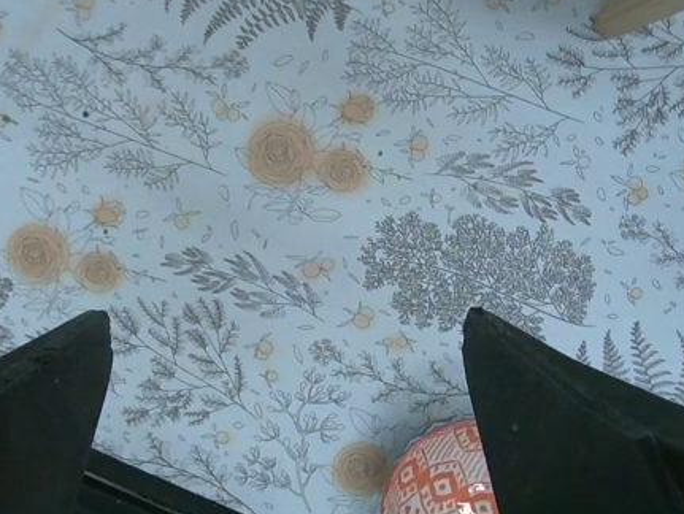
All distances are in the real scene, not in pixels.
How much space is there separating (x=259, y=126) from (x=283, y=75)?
3.5 centimetres

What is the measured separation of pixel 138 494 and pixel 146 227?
18.6 centimetres

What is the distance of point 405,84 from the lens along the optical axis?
0.395 meters

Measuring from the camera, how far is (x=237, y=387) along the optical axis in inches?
16.35

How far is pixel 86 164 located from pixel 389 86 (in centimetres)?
19.9

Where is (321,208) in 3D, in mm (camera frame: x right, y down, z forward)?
(-14, -31, 402)

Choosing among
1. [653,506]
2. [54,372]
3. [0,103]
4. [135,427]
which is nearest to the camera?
[653,506]

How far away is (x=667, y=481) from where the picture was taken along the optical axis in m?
0.072

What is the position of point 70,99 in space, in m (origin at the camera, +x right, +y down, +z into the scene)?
(-0.172, -0.100, 0.380)

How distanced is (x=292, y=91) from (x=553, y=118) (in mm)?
166

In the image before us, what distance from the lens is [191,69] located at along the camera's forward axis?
0.383 meters

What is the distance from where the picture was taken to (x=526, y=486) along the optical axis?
0.113 meters

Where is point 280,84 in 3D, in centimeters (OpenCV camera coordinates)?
(-3.9, -10.8, 38.9)

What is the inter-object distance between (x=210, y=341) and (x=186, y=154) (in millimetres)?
124

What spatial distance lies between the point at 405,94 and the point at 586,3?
0.125 m

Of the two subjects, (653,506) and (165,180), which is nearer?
(653,506)

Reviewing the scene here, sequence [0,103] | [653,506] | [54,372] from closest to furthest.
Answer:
[653,506] → [54,372] → [0,103]

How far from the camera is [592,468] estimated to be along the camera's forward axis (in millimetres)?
89

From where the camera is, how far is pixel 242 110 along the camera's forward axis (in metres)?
0.389

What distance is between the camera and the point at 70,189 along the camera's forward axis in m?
0.388

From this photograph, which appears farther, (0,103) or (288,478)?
(288,478)

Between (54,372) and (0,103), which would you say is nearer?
(54,372)

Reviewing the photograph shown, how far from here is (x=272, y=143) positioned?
39.4 centimetres
